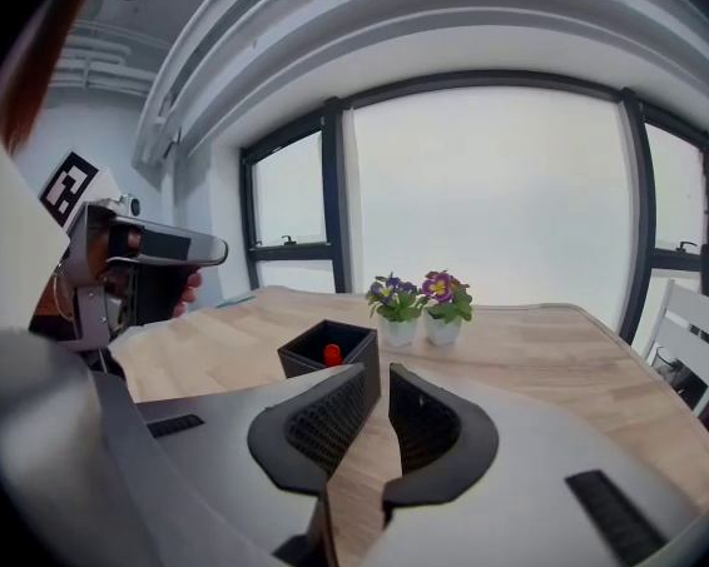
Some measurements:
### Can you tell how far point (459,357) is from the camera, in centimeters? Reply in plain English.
Point (459,357) appears at a camera distance of 31.4cm.

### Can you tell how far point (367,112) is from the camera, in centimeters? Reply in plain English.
Point (367,112) appears at a camera distance of 82.6cm.

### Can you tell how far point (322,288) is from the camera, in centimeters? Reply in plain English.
Point (322,288) appears at a camera distance of 123.2cm.

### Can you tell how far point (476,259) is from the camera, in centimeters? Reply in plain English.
Point (476,259) appears at a camera distance of 78.5cm.

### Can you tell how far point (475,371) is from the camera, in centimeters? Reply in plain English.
Point (475,371) appears at a camera distance of 27.0cm.

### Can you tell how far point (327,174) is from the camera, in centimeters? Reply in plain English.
Point (327,174) appears at a camera distance of 93.6cm.

